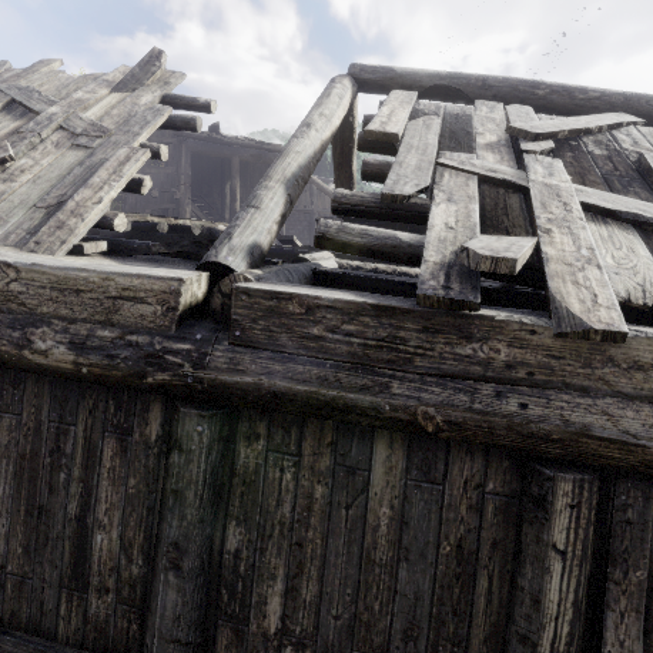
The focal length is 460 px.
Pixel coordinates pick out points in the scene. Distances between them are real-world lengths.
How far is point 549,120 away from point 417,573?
5.02 m

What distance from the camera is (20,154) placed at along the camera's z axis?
5.51 m

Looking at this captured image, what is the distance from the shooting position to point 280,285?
10.5ft

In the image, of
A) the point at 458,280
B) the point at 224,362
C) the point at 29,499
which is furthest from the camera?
the point at 29,499

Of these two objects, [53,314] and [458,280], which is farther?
[53,314]

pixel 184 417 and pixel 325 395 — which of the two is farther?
pixel 184 417

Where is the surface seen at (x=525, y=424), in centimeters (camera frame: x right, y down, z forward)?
(117, 56, 276)

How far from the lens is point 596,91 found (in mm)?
6312

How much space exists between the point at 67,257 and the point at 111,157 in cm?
166

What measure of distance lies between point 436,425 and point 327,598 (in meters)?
1.43

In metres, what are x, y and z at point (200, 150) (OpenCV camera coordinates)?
(-5.62, -7.86, 19.63)

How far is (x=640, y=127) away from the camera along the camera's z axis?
5719mm

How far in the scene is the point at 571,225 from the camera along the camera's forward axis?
343 cm

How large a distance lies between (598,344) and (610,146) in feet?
11.8

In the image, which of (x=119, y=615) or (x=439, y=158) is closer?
(x=119, y=615)

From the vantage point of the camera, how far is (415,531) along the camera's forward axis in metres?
3.06

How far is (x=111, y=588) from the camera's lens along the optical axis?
11.5 feet

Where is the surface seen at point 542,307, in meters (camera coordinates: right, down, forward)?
(2.28, -0.22, 4.86)

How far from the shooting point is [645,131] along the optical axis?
5590mm

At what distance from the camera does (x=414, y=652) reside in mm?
3195

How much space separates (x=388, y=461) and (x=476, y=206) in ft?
6.88

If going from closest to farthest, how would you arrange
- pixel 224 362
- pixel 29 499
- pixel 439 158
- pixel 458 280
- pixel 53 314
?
pixel 458 280 → pixel 224 362 → pixel 53 314 → pixel 29 499 → pixel 439 158

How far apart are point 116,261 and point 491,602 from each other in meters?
4.26
